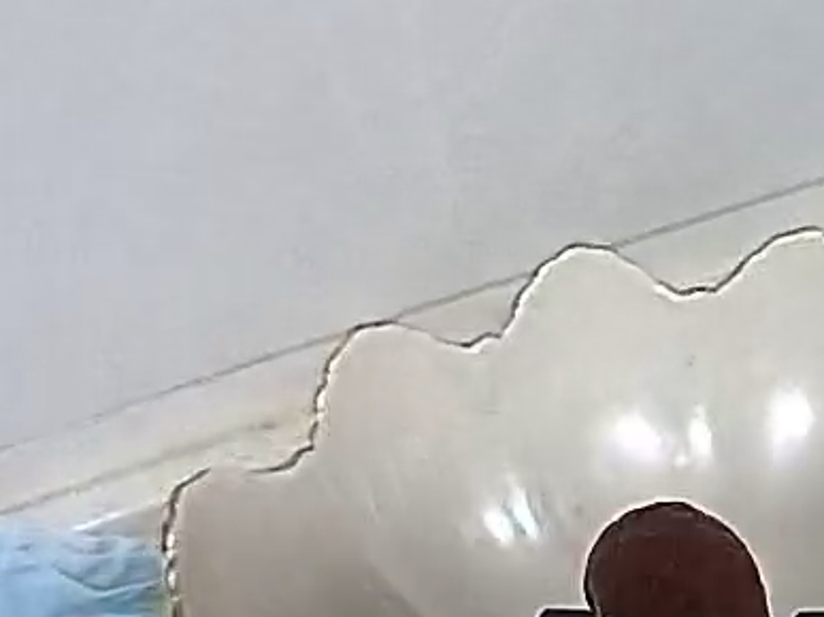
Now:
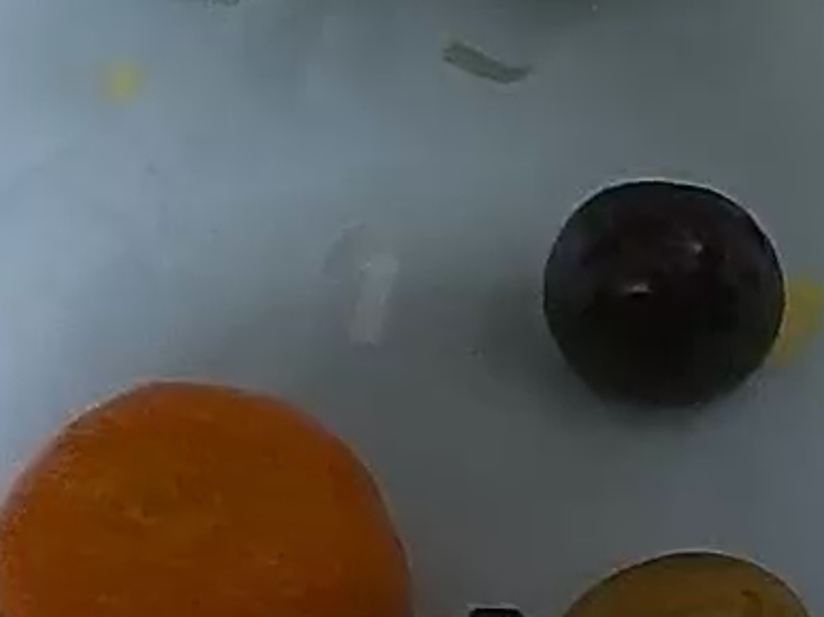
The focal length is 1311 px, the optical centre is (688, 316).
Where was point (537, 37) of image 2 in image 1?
out of view
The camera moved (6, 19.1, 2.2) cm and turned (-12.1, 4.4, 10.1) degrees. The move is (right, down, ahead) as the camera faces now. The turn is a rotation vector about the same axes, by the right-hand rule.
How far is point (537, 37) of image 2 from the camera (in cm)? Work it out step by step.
In image 1: out of view, so can't triangulate
Estimated depth: about 20.3 cm
